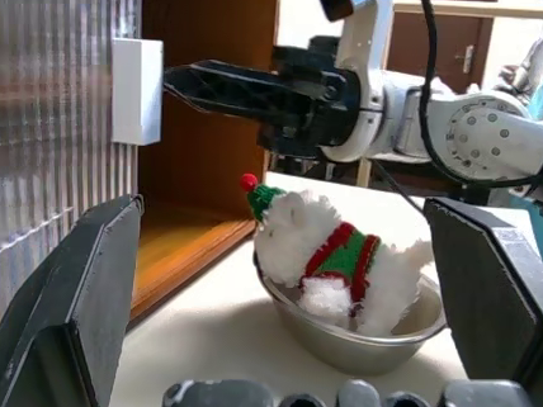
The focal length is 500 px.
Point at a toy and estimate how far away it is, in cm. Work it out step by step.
Location: (355, 282)
Opposite edges: (258, 229), (415, 298)
Span in pixels = √((415 − 258)² + (298 − 229)²) = 171 px
True span ≈ 11.4 cm
Distance = focal length × true span ÷ span in pixels = 500 × 11.4 ÷ 171 = 33.3 cm
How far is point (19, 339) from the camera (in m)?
0.07
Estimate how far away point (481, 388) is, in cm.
6.0
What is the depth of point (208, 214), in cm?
53.4
